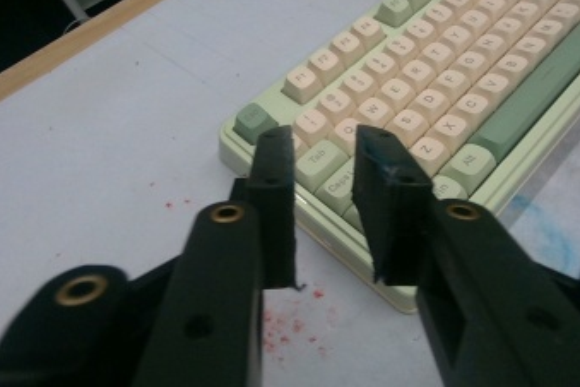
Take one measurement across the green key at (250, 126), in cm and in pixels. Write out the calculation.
Physical size ≈ 1.8 cm
Opposite edges: (242, 135), (265, 112)
Size in pixels = √((265 − 242)² + (135 − 112)²) = 33 px
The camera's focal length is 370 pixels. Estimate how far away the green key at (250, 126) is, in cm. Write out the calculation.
Distance from the camera = focal length × physical size / size in pixels = 370 × 1.8 / 33 = 20.2 cm
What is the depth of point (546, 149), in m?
0.185
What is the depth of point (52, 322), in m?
0.054
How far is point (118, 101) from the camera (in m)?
0.299
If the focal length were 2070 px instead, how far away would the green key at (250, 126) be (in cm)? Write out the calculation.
Distance from the camera = focal length × physical size / size in pixels = 2070 × 1.8 / 33 = 112.9 cm
